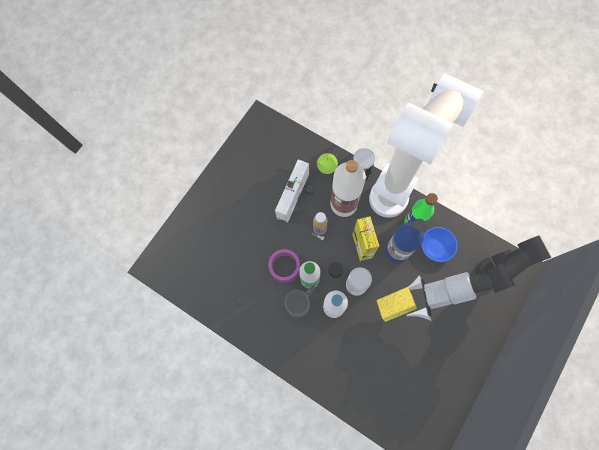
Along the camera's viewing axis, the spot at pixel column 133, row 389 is 6.6 feet out.
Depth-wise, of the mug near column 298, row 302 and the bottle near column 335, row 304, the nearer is the bottle.
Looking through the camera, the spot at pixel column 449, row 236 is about 4.6 feet away.
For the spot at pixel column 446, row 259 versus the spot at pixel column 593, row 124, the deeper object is the spot at pixel column 593, row 124.
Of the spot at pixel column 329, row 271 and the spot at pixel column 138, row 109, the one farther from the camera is the spot at pixel column 138, row 109.
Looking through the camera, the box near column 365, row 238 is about 4.1 feet away.
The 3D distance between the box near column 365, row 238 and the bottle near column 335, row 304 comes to 0.7 feet.
